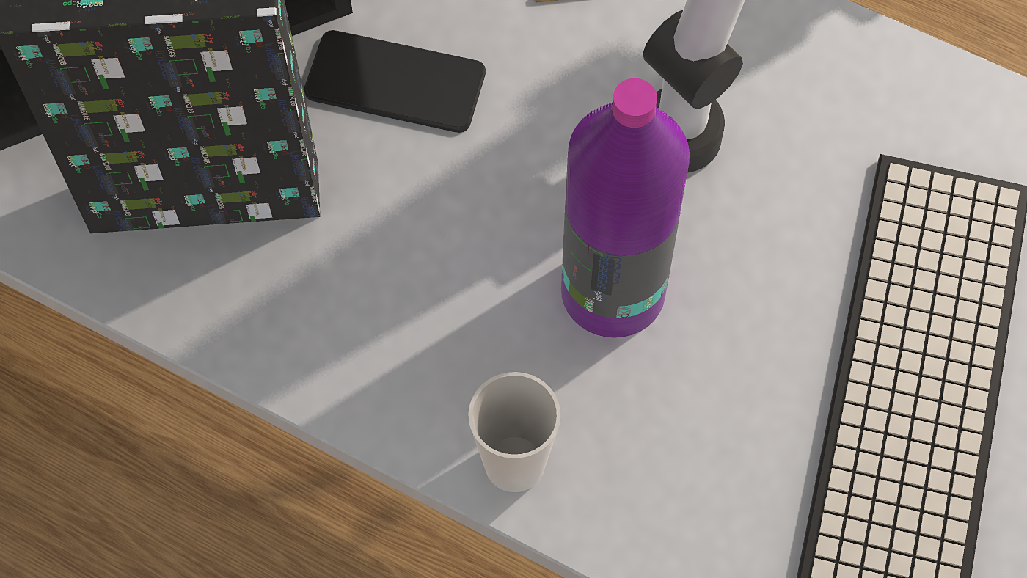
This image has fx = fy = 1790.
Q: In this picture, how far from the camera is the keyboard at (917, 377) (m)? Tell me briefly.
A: Roughly 1.45 m from the viewpoint.
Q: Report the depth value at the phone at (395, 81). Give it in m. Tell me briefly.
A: Looks like 1.58 m.
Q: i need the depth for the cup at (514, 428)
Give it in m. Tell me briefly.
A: Approximately 1.43 m.
